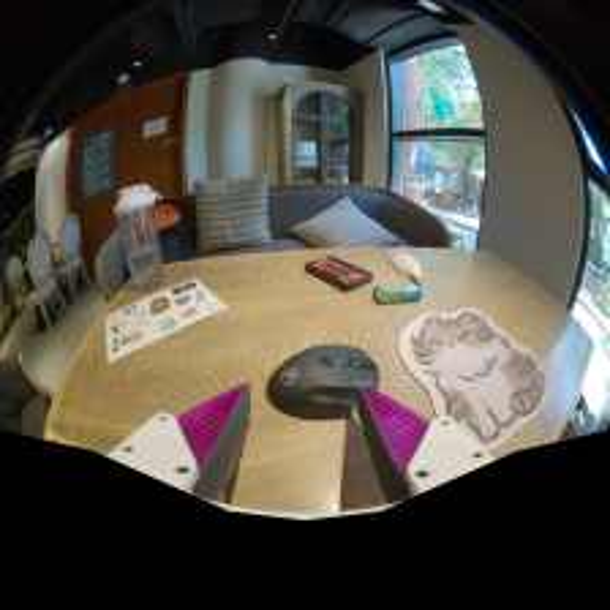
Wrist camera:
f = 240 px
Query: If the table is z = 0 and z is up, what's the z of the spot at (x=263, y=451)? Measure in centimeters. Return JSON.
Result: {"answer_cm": 0.0}
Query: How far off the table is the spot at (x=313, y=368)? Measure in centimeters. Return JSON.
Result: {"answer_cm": 3.8}
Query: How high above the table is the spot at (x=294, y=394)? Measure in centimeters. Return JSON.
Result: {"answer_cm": 2.3}
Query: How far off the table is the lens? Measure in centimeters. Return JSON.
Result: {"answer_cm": 20.6}
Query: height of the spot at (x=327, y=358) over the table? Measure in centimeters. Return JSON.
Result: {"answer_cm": 3.8}
